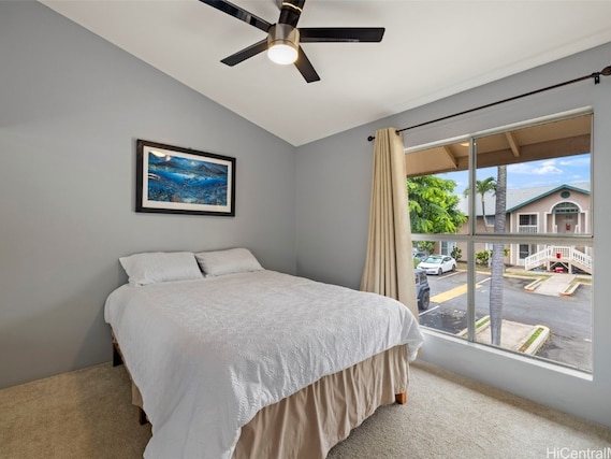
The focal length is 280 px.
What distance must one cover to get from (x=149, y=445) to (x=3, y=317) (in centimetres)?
186

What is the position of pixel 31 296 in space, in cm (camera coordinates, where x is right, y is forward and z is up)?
(-217, 212, -53)

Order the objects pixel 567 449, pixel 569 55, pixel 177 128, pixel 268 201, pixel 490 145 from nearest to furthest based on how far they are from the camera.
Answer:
pixel 567 449 < pixel 569 55 < pixel 490 145 < pixel 177 128 < pixel 268 201

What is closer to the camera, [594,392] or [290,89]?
[594,392]

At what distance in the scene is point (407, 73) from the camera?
236cm

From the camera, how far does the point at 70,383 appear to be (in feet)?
6.95

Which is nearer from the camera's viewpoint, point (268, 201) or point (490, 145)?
point (490, 145)

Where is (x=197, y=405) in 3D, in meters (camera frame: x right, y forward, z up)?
(-0.43, 1.09, -0.69)

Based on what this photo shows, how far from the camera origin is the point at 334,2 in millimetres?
1828

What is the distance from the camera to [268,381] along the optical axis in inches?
47.4

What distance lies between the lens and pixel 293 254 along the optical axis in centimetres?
398

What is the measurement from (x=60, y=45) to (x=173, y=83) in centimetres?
91

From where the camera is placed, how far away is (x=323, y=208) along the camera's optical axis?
3.60 metres

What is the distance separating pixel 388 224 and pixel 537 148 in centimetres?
122

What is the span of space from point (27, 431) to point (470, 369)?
10.1 feet

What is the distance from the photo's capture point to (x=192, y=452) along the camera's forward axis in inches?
40.8

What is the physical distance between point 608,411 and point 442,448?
1.10 meters

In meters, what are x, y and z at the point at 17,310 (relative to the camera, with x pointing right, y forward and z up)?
(-2.22, 2.07, -0.62)

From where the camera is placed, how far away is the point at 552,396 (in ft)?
6.58

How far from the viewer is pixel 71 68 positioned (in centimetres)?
231

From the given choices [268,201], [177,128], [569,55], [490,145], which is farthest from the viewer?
[268,201]

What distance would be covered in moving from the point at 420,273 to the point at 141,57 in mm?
3472

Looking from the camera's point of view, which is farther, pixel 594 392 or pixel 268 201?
pixel 268 201
